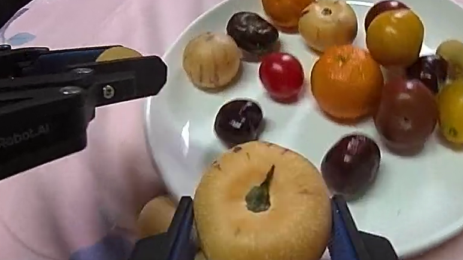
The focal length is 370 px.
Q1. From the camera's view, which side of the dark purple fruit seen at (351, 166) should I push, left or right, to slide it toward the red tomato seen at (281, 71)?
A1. right

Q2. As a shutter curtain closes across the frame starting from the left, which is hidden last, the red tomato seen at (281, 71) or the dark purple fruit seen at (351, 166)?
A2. the dark purple fruit

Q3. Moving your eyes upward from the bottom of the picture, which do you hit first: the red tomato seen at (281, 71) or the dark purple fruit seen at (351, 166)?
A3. the dark purple fruit

